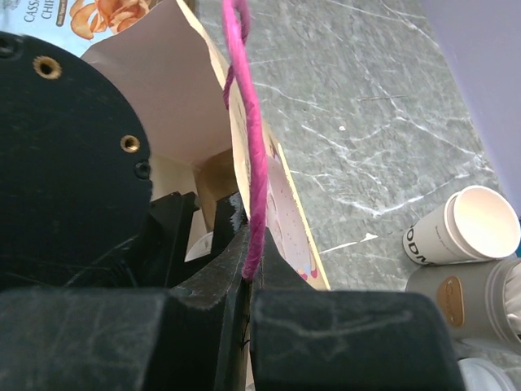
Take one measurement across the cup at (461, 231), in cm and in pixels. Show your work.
Actual span ~ 8.3 cm
Edges: (458, 192), (464, 261)
Span in the image = sqrt((464 - 458)**2 + (261 - 192)**2) = 69 px
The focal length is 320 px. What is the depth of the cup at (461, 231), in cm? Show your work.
Distance = focal length * actual span / span in the image = 320 * 8.3 / 69 = 38.5 cm
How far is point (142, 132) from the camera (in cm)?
7.9
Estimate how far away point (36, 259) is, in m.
0.064
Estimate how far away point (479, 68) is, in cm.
56.8
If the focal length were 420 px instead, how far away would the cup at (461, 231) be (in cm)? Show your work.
Distance = focal length * actual span / span in the image = 420 * 8.3 / 69 = 50.5 cm
